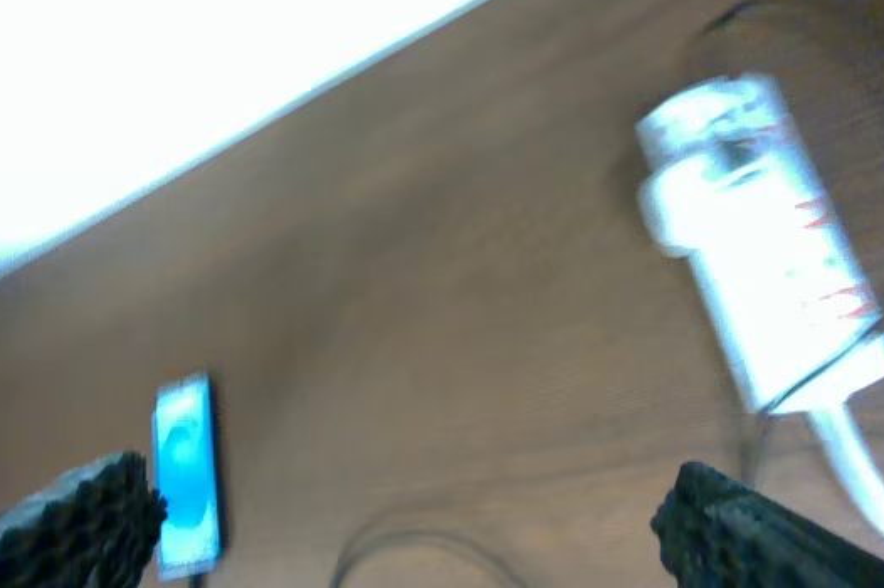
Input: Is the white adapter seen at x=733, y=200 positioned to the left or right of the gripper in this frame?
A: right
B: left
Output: A: right
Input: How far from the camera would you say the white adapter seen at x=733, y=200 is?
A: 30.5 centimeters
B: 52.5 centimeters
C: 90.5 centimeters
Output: A: 30.5 centimeters
